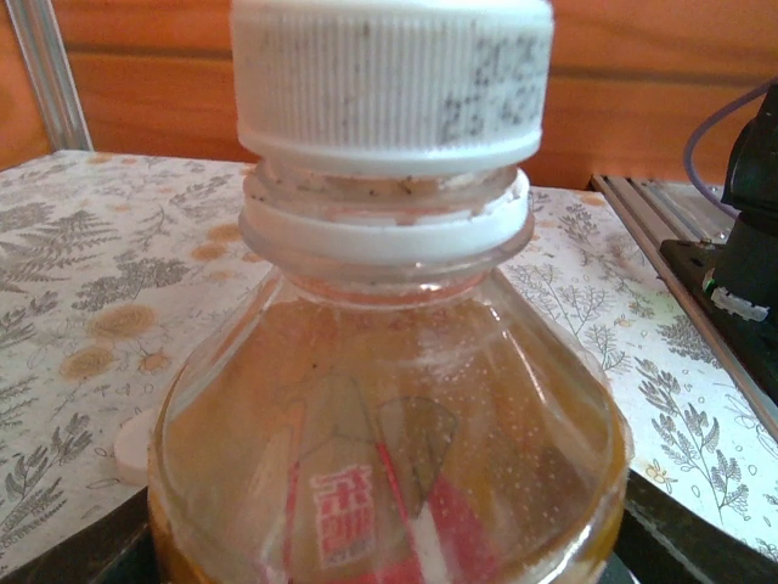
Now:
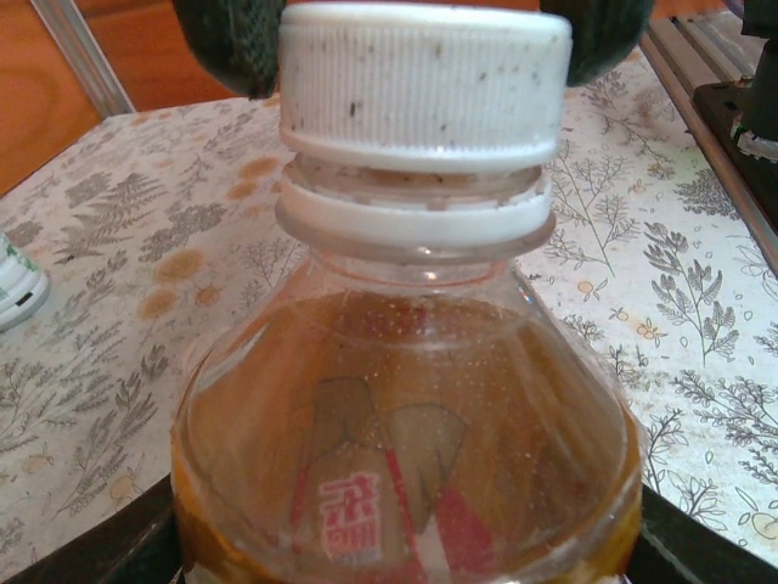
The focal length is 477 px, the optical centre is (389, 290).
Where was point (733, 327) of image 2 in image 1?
[741, 481]
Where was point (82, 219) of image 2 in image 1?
[6, 248]
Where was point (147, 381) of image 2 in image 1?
[57, 461]
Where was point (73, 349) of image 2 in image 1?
out of view
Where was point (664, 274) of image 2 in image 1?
[662, 413]
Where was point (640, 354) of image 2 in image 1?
hidden
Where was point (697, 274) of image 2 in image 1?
[694, 418]
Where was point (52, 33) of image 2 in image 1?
[25, 55]
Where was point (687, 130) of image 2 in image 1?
[658, 276]
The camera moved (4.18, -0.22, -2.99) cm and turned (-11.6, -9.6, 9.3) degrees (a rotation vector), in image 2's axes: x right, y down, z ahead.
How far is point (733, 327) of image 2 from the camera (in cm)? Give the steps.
In image 1: (741, 481)
Lens distortion: small
Without the rotation = (741, 481) rotated by (11.6, 9.6, -9.3) degrees = (882, 326)
Parallax in x = 882 - 733 = 149 px
Pixels from centre = 882 - 389 = 493 px
Depth = (focal length · move right - pixels from centre · move ahead) / parallax = (477 · 4.18 - 493 · (-2.99)) / 149 = (1993.86 - (-1474.07)) / 149 = 3467.93 / 149 = 23.3 cm
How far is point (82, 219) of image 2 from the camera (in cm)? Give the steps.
In image 1: (6, 248)
Lens distortion: small
Without the rotation = (6, 248) rotated by (11.6, 9.6, -9.3) degrees = (107, 210)
Parallax in x = 107 - 82 = 25 px
Pixels from centre = 107 - 389 = -282 px
Depth = (focal length · move right - pixels from centre · move ahead) / parallax = (477 · 4.18 - (-282) · (-2.99)) / 25 = (1993.86 - 843.18) / 25 = 1150.68 / 25 = 46.0 cm
